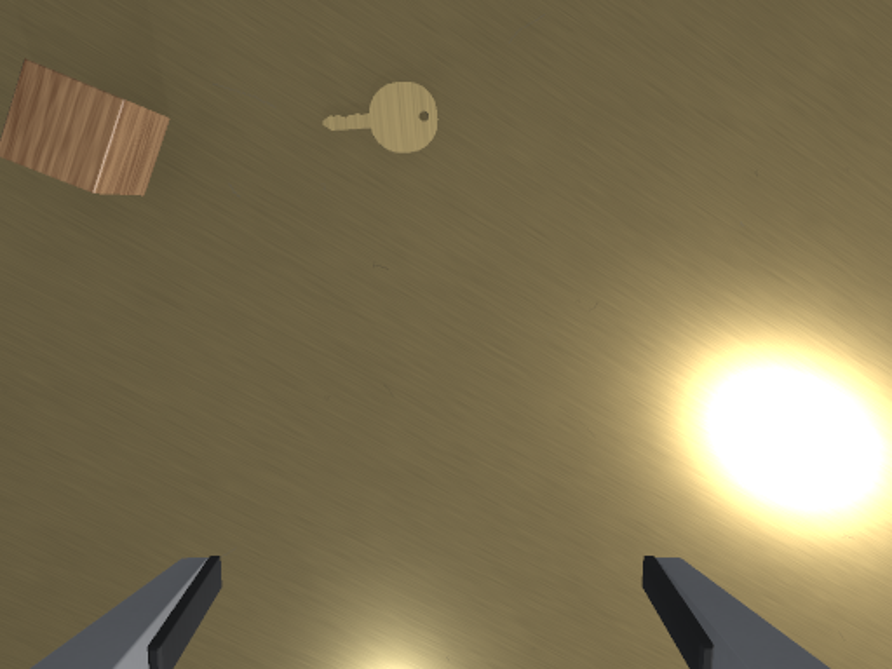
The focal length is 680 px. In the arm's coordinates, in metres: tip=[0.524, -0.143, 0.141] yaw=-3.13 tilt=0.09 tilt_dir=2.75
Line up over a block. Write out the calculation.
Block: pixel (81, 133)
Spot straight below the gripper: (402, 362)
Offset right in the picture ≈ -0.105 m
Offset up in the picture ≈ 0.089 m
Picture right, in the arm's axes = (cos(yaw), sin(yaw)) = (cos(-3.13), sin(-3.13)) = (-1.000, -0.012)
Picture up, in the arm's axes = (-sin(yaw), cos(yaw)) = (0.012, -1.000)
Move = offset right × picture right + offset up × picture up = -0.105 × (-1.000, -0.012) + 0.089 × (0.012, -1.000) = (0.106, -0.088) m
Goal = tip + move = (0.524, -0.143) + (0.106, -0.088) = (0.630, -0.231) m
Distance to move = √(0.106² + (-0.088)²) = 0.138 m
Lined up to begin with (within 0.02 m)? 0.138 ≥ 0.02, so no
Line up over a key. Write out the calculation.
Key: pixel (394, 117)
Spot straight below the gripper: (402, 362)
Offset right in the picture ≈ -0.003 m
Offset up in the picture ≈ 0.101 m
Picture right, in the arm's axes = (cos(yaw), sin(yaw)) = (cos(-3.13), sin(-3.13)) = (-1.000, -0.012)
Picture up, in the arm's axes = (-sin(yaw), cos(yaw)) = (0.012, -1.000)
Move = offset right × picture right + offset up × picture up = -0.003 × (-1.000, -0.012) + 0.101 × (0.012, -1.000) = (0.004, -0.101) m
Goal = tip + move = (0.524, -0.143) + (0.004, -0.101) = (0.528, -0.244) m
Distance to move = √(0.004² + (-0.101)²) = 0.101 m
Lined up to begin with (within 0.02 m)? 0.101 ≥ 0.02, so no
